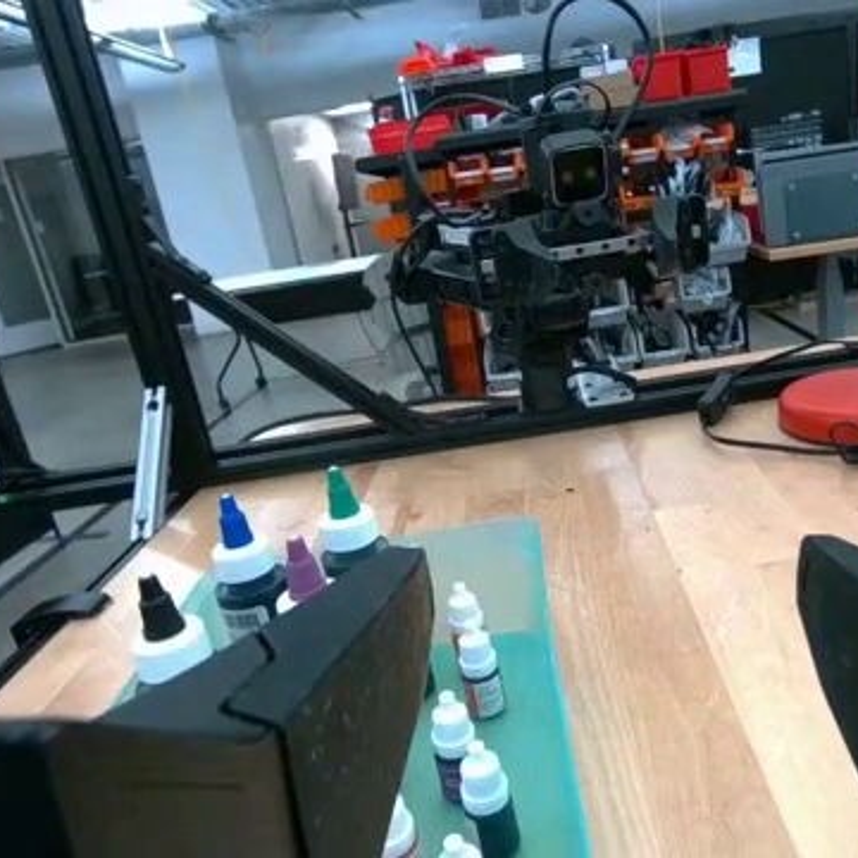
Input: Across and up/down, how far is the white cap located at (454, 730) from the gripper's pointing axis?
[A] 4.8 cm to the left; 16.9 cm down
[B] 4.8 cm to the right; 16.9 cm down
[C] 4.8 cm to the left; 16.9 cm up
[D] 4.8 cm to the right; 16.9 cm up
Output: [A]
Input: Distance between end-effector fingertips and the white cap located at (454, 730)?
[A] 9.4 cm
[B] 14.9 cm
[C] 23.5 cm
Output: [C]
